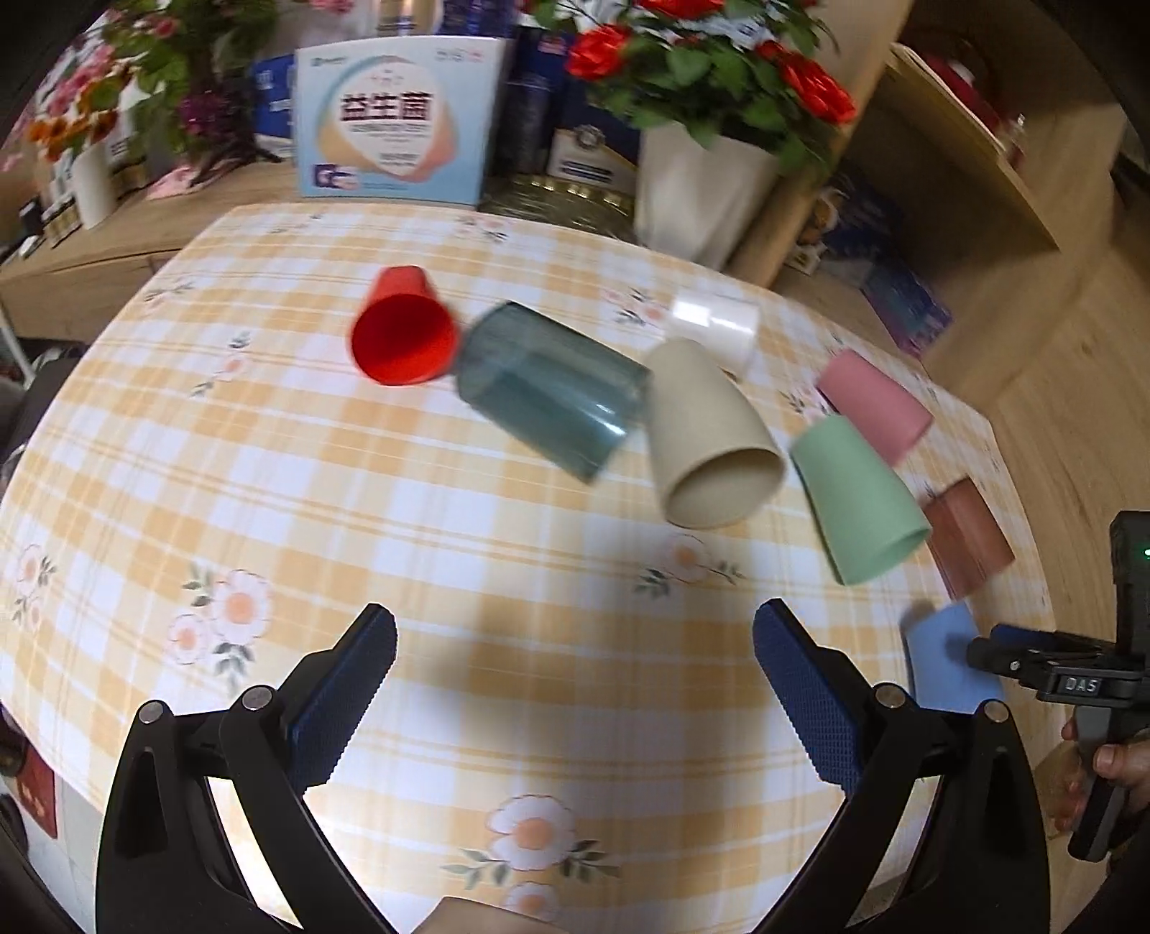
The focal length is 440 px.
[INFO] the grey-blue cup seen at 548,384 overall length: 9.8 cm
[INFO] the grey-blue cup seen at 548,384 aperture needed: 6.6 cm
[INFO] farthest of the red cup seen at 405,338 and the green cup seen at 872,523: The red cup
